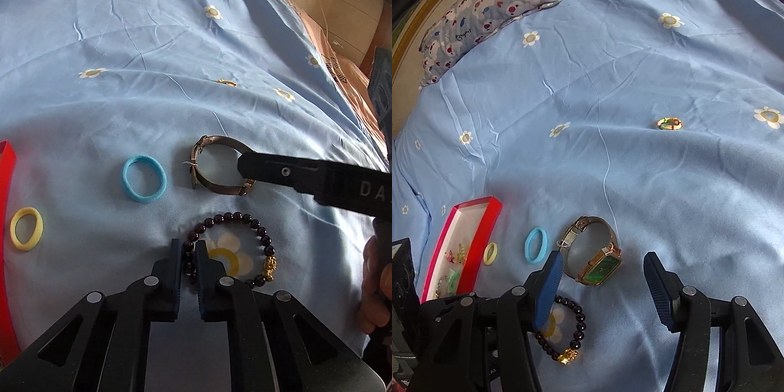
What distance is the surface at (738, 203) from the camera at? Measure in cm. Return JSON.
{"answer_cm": 10.1}
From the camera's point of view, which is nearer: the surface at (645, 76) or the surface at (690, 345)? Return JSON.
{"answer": "surface at (690, 345)"}
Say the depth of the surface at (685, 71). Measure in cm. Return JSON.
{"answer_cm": 23.2}
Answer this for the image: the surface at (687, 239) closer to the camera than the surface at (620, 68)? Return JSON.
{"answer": true}
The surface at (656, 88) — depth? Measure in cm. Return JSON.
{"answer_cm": 25.1}
